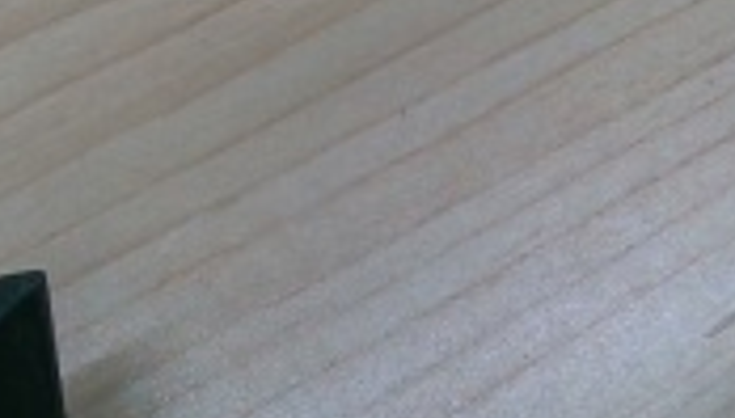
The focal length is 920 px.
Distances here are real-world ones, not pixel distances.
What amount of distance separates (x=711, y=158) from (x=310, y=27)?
0.207 feet

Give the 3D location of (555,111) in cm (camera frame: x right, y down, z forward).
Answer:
(2.8, -1.4, 13.6)

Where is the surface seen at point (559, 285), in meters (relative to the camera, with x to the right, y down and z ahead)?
(0.026, 0.010, 0.122)

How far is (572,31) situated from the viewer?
0.143m

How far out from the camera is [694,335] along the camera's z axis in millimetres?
119

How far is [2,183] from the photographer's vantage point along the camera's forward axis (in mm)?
131

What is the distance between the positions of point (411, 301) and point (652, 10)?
0.207 feet

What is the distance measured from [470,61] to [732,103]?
0.040 metres

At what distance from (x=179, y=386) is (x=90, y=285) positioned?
19mm

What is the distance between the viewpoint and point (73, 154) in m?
0.133

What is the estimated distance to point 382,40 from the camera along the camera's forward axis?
0.143 meters

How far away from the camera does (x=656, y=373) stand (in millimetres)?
117

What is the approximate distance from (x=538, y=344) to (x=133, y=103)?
0.224ft

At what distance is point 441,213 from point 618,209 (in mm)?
25

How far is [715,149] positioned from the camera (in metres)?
0.131

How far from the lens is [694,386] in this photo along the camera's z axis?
4.59 inches

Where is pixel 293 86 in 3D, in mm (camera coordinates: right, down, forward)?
(-11, -18, 139)

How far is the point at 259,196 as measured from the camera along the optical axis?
13.0 cm
